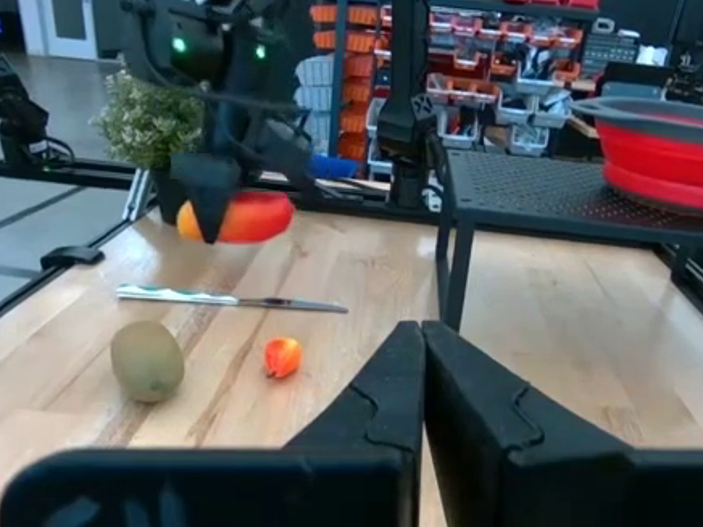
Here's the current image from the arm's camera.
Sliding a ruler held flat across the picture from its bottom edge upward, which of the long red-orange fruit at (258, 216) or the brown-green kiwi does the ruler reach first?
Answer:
the brown-green kiwi
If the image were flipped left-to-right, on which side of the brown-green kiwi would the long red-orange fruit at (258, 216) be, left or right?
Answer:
left
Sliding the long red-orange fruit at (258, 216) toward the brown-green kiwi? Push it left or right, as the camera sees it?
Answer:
left
